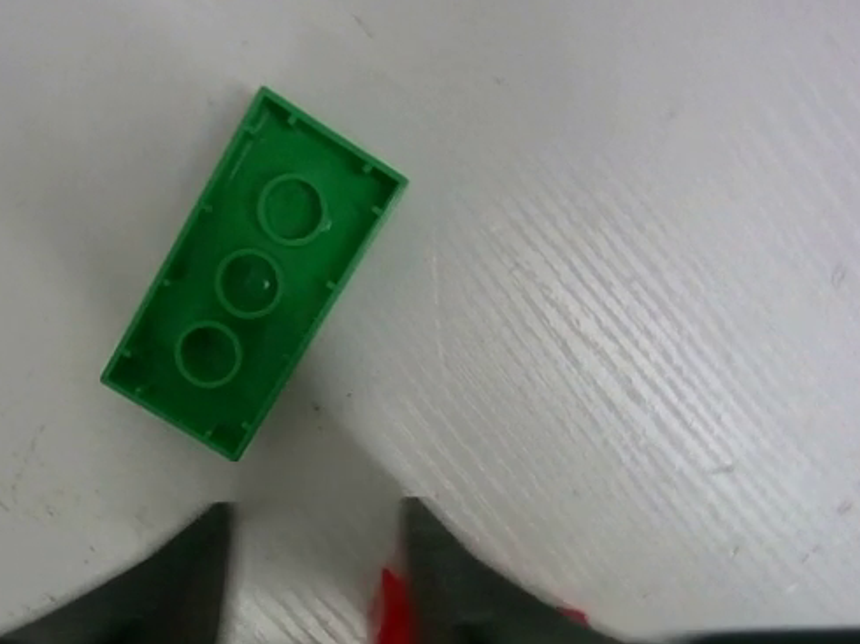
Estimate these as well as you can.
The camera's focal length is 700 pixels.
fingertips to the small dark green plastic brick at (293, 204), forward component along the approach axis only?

The fingertips would draw even with the small dark green plastic brick at (293, 204) after a forward move of 0.033 m.

